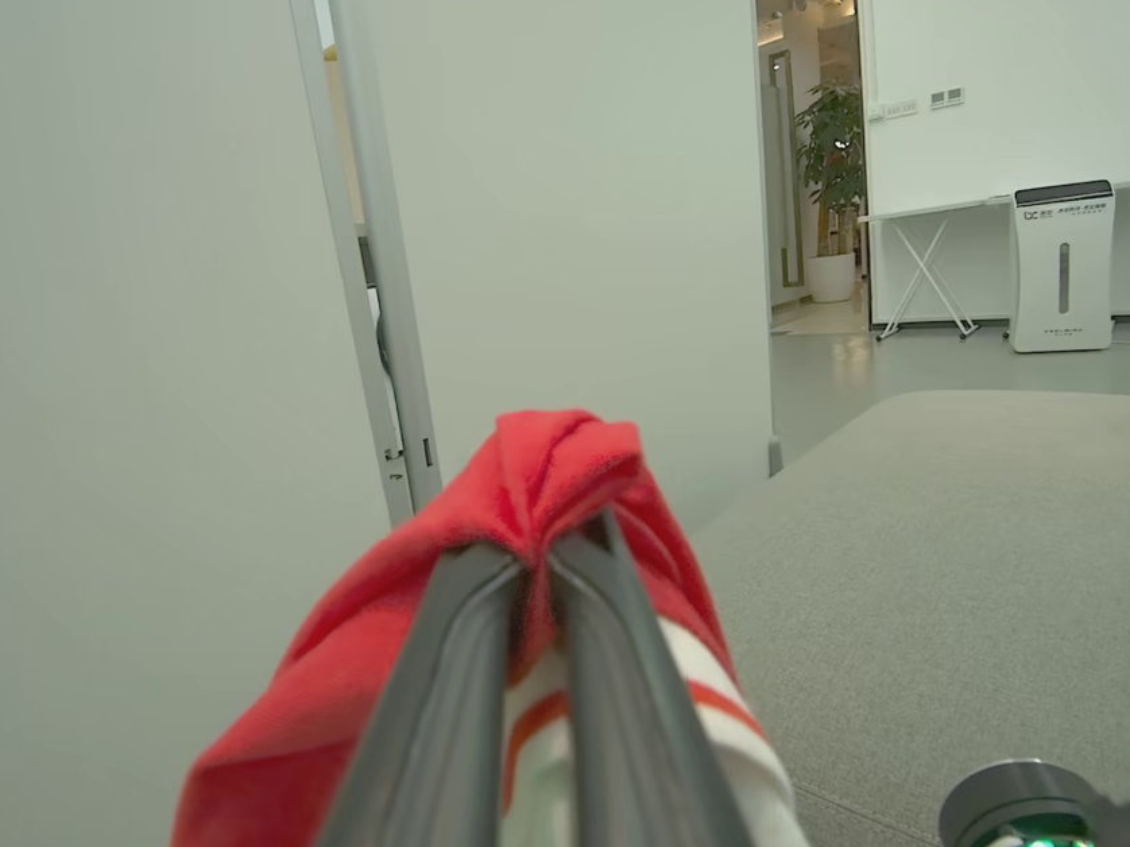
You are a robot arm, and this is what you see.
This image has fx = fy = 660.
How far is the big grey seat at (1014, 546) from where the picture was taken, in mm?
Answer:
603 mm
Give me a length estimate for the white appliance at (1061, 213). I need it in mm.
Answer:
703 mm
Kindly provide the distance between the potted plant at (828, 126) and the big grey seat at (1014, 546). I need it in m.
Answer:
4.415 m
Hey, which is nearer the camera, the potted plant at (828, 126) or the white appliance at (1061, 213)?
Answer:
the white appliance
